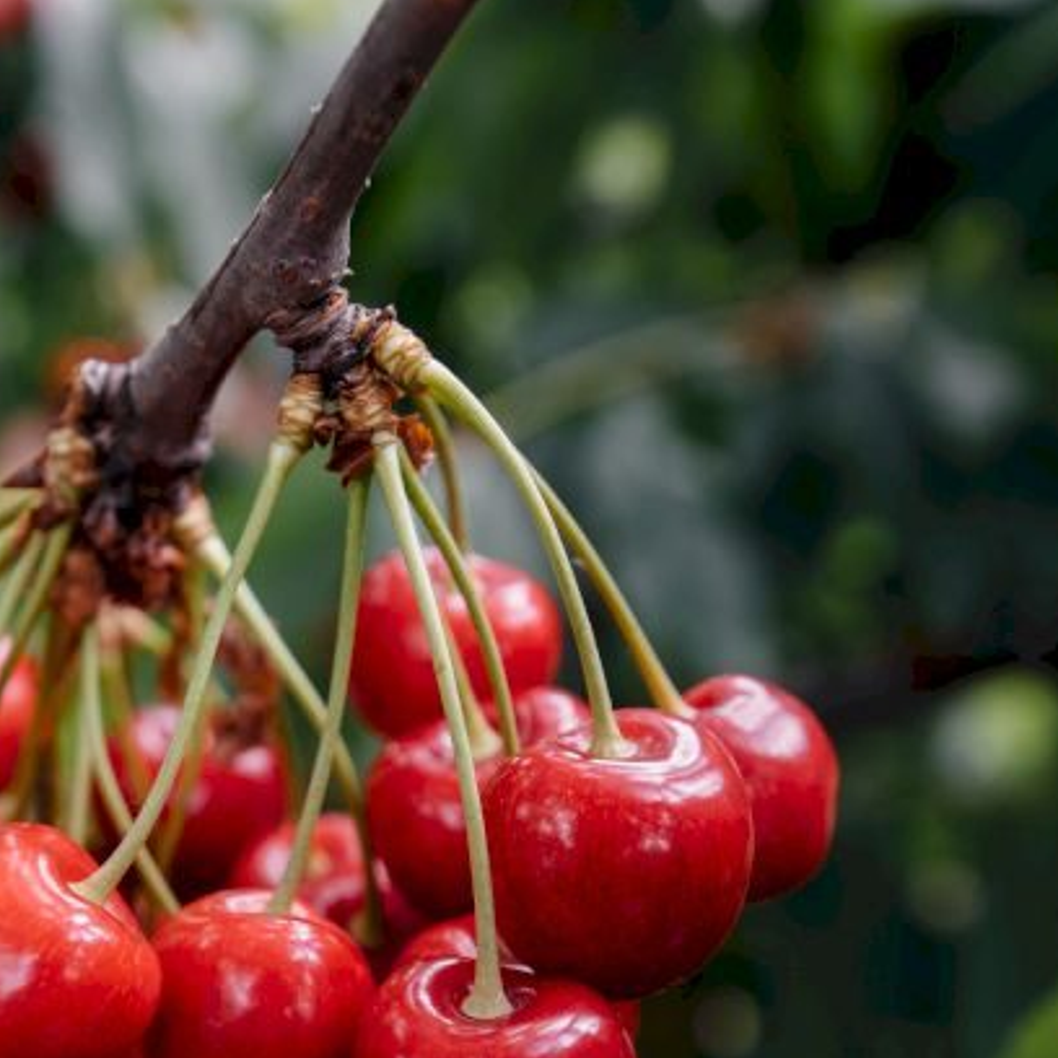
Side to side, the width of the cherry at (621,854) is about 2.1 cm.
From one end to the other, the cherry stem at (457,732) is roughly 4.5 cm.
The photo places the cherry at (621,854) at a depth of 18.7 cm.
